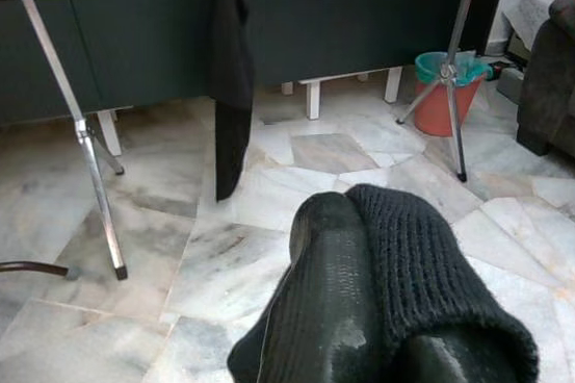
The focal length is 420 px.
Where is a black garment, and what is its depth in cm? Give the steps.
Position in the image: (231, 71)
Endpoints: (211, 65), (252, 65)
Apparent size = 252 - 211 = 41 px
Physical size ≈ 9.9 cm
Depth = focal length * physical size / apparent size = 420 * 9.9 / 41 = 101.4 cm
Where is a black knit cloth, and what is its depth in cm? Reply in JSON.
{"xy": [395, 213], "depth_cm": 7.4}
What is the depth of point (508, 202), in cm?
125.6
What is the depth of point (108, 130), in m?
1.252
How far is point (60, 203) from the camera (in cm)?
113.4
